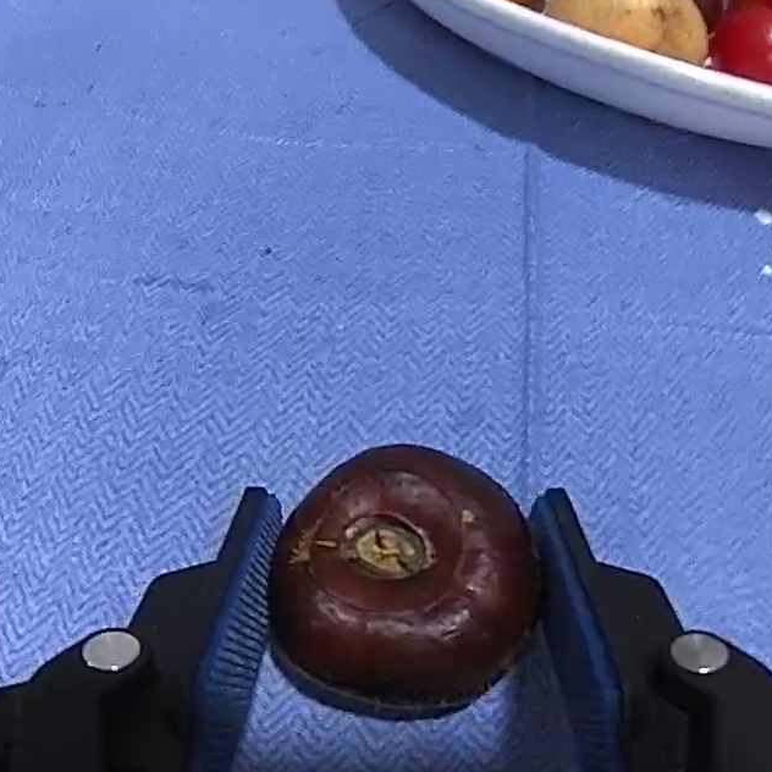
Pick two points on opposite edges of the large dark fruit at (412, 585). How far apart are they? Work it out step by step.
Physical size: about 3.9 cm
Opposite edges: (277, 551), (535, 616)
Size in the image = sqrt((535 - 277)^2 + (616 - 551)^2) = 266 px
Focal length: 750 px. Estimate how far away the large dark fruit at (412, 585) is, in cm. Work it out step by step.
Distance from the camera = focal length * physical size / size in the image = 750 * 3.9 / 266 = 11.0 cm
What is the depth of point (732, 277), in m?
0.171
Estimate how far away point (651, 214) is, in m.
0.183
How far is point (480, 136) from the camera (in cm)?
19.8
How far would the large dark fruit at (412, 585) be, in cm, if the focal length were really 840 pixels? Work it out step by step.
Distance from the camera = focal length * physical size / size in the image = 840 * 3.9 / 266 = 12.3 cm
